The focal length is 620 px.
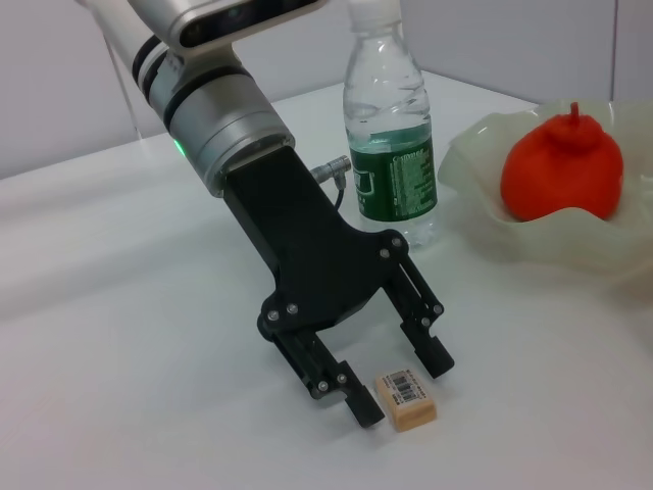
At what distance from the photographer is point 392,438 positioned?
0.306 meters

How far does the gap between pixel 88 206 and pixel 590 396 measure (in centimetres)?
51.4

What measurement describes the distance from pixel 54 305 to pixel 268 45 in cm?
49.7

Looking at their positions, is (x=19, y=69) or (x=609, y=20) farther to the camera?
(x=19, y=69)

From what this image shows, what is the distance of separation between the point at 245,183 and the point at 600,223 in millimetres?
201

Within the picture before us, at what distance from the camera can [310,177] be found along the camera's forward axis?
1.029 ft

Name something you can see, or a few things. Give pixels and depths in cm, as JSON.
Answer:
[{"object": "eraser", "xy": [404, 398], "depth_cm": 31.1}, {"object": "bottle", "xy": [392, 142], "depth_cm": 41.2}, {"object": "plate", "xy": [481, 153], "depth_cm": 49.1}]

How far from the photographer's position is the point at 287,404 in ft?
1.110

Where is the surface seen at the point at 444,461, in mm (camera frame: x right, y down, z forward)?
(52, 100, 289)

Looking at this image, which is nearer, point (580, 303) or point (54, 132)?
point (580, 303)

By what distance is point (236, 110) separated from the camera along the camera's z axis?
0.307m

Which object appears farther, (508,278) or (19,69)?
(19,69)

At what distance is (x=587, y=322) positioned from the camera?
0.359m

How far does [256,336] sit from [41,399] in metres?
0.134

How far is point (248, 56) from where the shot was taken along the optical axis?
83.1 centimetres

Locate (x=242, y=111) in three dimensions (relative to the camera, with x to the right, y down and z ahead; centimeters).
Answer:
(-4.5, -6.7, 30.8)

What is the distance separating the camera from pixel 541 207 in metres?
0.437

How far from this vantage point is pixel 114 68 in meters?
0.763
